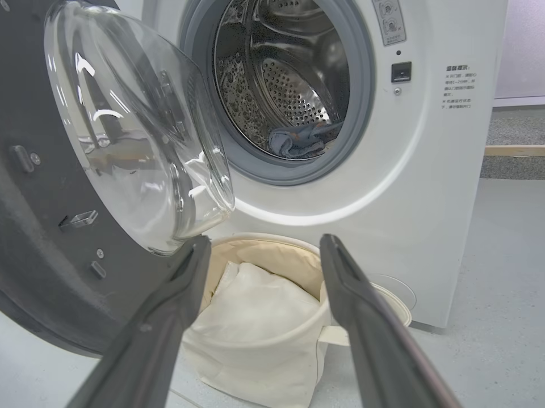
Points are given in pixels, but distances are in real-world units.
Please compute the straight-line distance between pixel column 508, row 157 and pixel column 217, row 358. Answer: ~39.9 in
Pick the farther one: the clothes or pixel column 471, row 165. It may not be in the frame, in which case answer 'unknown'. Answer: the clothes
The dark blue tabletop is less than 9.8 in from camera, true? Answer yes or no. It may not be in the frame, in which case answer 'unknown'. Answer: unknown
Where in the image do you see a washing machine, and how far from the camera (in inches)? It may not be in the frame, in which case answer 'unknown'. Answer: column 414, row 170, 15.0 in
